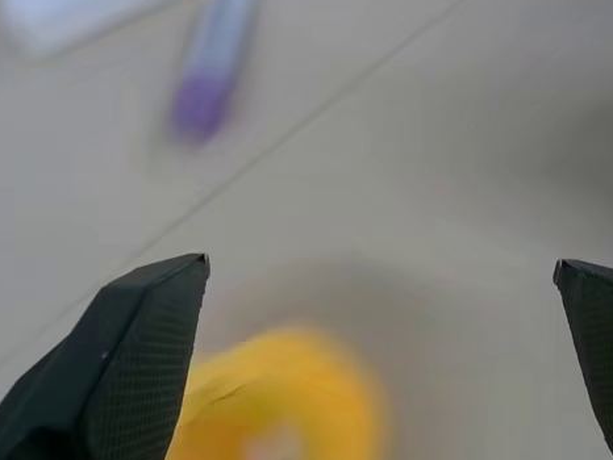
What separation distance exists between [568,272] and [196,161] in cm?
21.8

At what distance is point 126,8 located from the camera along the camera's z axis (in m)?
0.34

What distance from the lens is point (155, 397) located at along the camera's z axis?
0.252 feet

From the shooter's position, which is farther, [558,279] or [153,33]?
[153,33]

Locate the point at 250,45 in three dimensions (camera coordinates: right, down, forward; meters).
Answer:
(-0.031, -0.105, 0.300)

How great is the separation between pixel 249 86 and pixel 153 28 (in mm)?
99

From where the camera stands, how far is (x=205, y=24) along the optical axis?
322mm

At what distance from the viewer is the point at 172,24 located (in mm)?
334

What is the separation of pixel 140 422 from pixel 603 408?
2.81 inches

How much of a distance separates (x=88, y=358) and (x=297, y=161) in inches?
7.97

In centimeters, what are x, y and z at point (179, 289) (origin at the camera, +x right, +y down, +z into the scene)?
(-2.1, 1.0, 8.9)

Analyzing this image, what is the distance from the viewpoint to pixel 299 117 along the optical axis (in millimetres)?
269

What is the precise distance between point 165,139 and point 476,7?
0.18 meters

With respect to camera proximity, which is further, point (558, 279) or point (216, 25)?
point (216, 25)

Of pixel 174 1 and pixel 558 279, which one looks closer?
pixel 558 279

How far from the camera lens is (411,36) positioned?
0.27 meters

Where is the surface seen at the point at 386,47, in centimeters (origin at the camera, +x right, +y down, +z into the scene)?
(4.2, -9.6, 27.0)

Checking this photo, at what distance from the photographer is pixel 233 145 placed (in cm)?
27.5

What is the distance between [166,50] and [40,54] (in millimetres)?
109

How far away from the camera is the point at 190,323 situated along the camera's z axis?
96 millimetres

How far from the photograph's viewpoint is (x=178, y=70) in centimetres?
31.2
